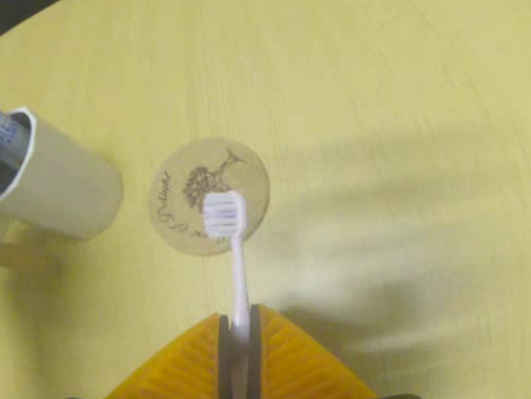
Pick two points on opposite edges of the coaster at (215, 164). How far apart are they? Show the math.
True size ≈ 9.3 cm
Edge pixels: (156, 229), (261, 163)
Size in the image = √((261 − 156)² + (229 − 163)²) = 124 px
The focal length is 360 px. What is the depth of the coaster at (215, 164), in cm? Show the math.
Distance = focal length × true size / size in the image = 360 × 9.3 / 124 = 27.0 cm
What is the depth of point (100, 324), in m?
0.245
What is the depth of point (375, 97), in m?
0.246
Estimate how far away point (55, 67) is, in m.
0.403
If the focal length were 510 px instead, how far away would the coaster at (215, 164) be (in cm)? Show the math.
Distance = focal length × true size / size in the image = 510 × 9.3 / 124 = 38.2 cm
